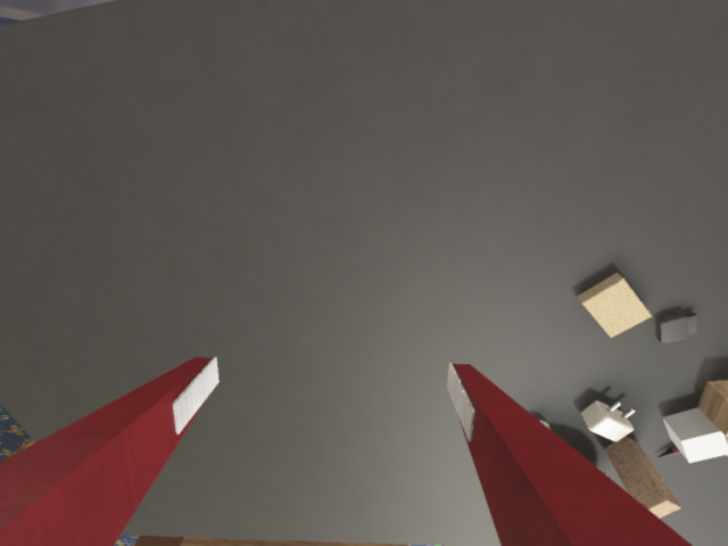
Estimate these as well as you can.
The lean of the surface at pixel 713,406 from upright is 0°.
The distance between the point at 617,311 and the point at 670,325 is 5.5 centimetres.
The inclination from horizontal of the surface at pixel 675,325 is 1°.
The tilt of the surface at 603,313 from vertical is 90°.
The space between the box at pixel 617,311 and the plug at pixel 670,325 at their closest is 1.6 centimetres.
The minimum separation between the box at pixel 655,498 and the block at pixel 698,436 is 3.2 centimetres.
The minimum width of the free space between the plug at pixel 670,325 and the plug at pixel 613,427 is 7.7 centimetres.
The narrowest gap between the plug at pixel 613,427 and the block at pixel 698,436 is 4.3 centimetres.
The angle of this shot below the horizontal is 61°.
